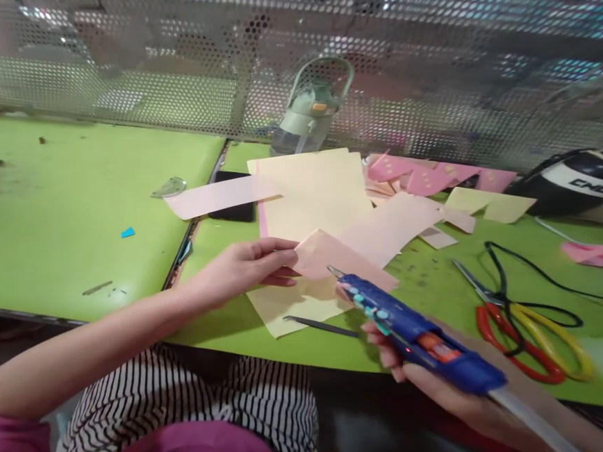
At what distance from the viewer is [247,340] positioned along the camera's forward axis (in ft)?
0.768

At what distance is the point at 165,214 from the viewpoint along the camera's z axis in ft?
1.004

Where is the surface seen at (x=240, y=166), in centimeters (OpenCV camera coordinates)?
(-13.0, -17.4, 47.6)

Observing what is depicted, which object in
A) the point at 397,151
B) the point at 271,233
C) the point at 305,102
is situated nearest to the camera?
the point at 271,233

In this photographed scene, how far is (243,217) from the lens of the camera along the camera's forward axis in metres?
0.363

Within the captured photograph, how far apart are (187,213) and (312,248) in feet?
0.681

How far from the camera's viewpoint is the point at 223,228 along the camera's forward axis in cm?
33.4

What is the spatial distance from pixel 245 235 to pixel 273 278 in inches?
4.70

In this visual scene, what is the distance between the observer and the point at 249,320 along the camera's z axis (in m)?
0.248

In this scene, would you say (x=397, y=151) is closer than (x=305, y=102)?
No

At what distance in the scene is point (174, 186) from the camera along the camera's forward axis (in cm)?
36.1

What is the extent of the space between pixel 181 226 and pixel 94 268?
14.0 cm

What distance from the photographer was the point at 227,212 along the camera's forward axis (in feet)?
1.168

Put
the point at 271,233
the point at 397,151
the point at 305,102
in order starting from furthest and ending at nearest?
the point at 397,151
the point at 305,102
the point at 271,233

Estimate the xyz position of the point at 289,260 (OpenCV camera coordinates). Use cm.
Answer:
(-1.4, 4.9, 24.1)

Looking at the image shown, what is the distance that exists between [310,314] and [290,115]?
0.465m

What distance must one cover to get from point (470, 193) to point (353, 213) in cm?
24.8

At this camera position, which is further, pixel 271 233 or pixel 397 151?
pixel 397 151

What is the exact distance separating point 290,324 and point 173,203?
29.0cm

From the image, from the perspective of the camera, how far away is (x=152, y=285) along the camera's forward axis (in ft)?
0.739

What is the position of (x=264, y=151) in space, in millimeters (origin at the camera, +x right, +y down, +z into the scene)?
(-90, -237, 545)

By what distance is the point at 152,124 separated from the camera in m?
0.480
